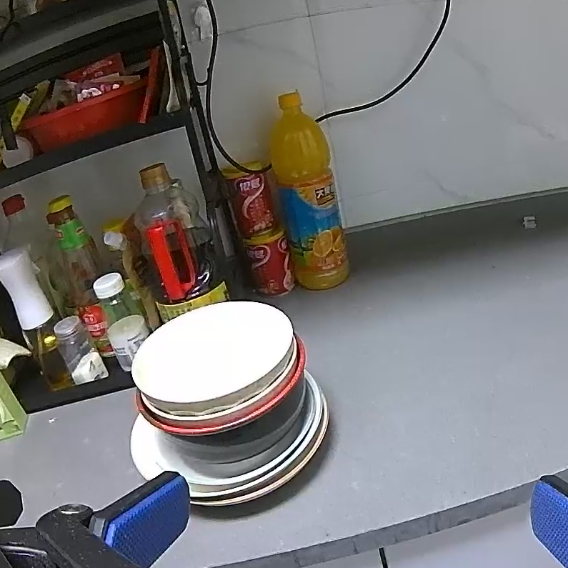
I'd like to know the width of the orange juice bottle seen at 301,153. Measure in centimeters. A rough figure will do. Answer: 7 centimeters wide.
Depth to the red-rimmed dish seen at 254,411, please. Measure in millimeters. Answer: It's about 413 millimeters away.
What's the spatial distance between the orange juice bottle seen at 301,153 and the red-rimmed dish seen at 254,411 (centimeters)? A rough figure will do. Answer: Somewhere around 37 centimeters.
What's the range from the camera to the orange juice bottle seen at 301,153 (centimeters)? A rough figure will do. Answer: Looks like 64 centimeters.
